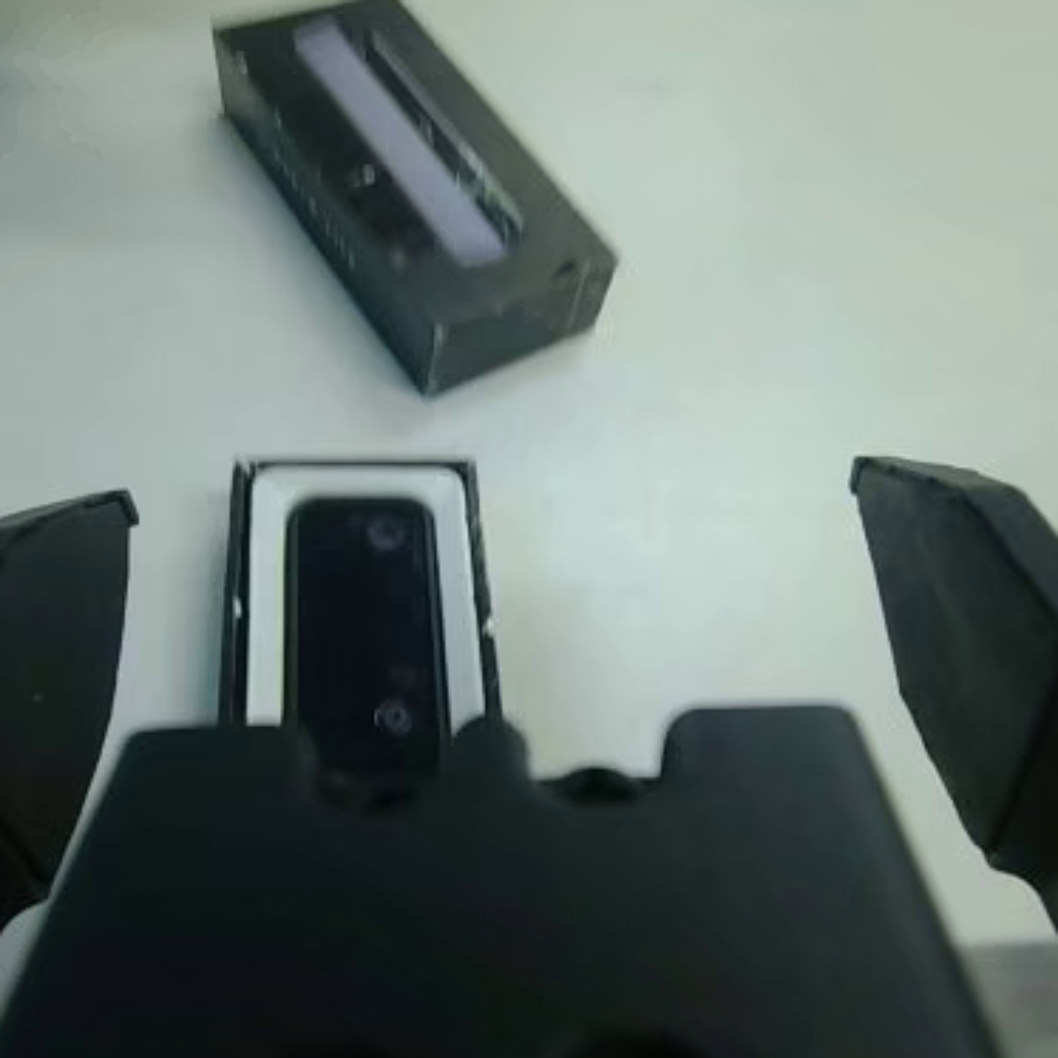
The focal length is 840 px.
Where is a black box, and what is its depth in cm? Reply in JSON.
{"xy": [469, 262], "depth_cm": 20.4}
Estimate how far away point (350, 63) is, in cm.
22.9
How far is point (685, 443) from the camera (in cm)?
22.4
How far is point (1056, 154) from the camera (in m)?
0.32
